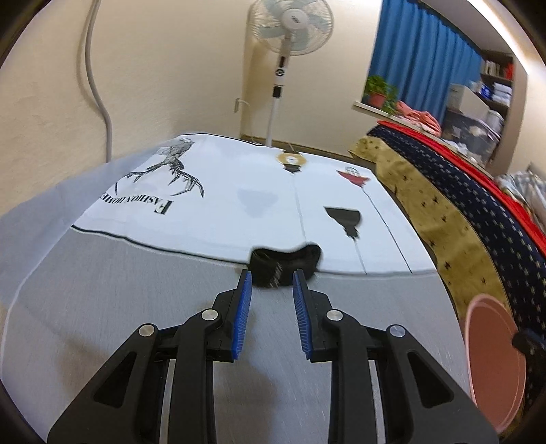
For the log: distance between the low table located at x=102, y=307 and the spot at pixel x=208, y=81? Report lengths in centimetres. A rough figure will do.
Answer:
67
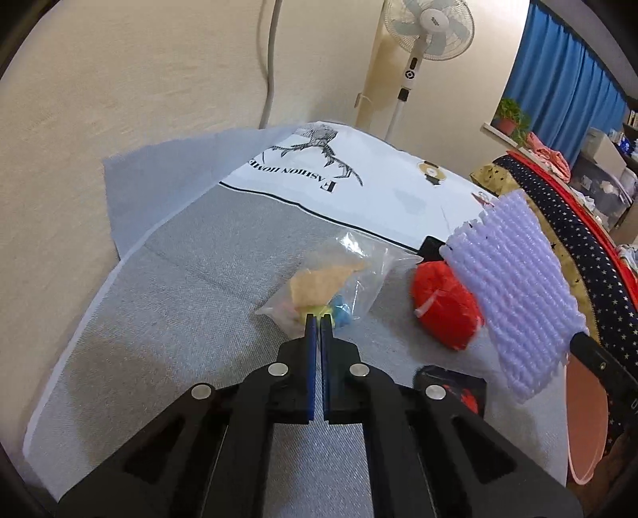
For the log: distance between the spot at pixel x=503, y=221 and the desk located at x=180, y=299? Report lengths in centimetres. A rough figure will do.
Answer:
22
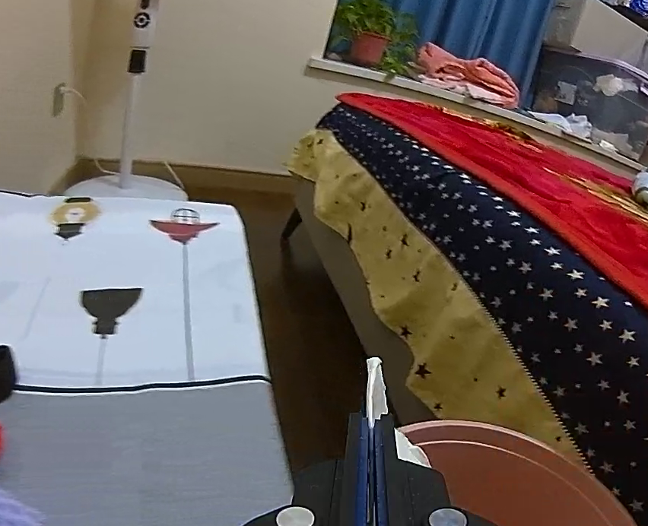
For the log: distance between the spot at pixel x=26, y=497 and the pink bin located at x=525, y=476? Report lengths in centimetres. A rough figure will do.
Answer:
35
